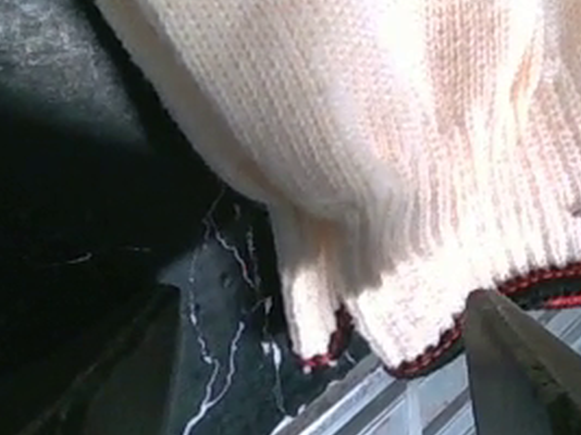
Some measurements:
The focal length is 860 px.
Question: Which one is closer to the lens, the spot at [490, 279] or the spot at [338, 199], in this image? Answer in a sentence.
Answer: In the depth comparison of the spot at [490, 279] and the spot at [338, 199], the closer one is the spot at [338, 199].

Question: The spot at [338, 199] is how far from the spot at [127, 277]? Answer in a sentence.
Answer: A straight line from the spot at [127, 277] to the spot at [338, 199] would be 3.8 centimetres long.

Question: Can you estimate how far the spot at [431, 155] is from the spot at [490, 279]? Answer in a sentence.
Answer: Between the spot at [490, 279] and the spot at [431, 155], the distance is 3.0 centimetres.

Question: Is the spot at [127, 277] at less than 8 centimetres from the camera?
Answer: No

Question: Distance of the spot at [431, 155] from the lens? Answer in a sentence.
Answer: The estimated depth of the spot at [431, 155] from the camera is 14.7 centimetres.

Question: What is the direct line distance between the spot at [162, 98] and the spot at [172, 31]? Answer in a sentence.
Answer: The estimated distance from the spot at [172, 31] to the spot at [162, 98] is 2.1 centimetres.

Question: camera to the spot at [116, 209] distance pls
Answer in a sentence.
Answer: The z-distance from the camera to the spot at [116, 209] is 13.8 centimetres.

